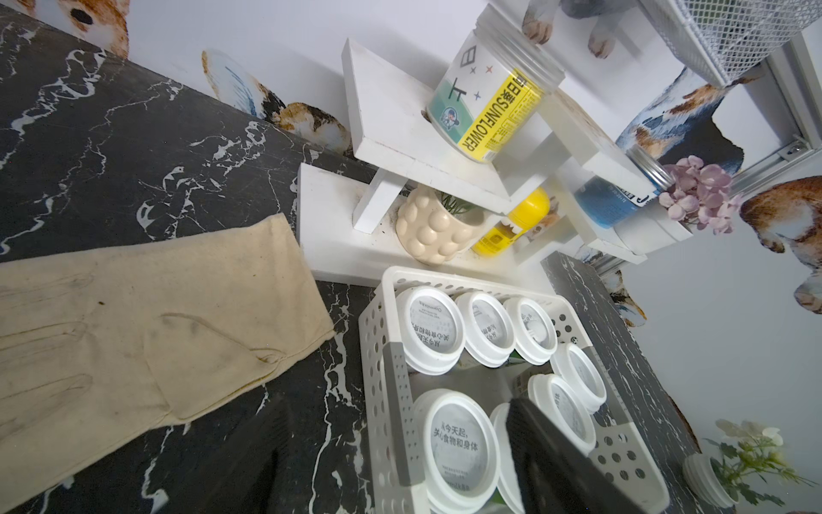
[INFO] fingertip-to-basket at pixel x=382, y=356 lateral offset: Left 1.7 cm.
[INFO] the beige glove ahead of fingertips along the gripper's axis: 8.0 cm.
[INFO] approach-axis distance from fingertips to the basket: 11.0 cm.
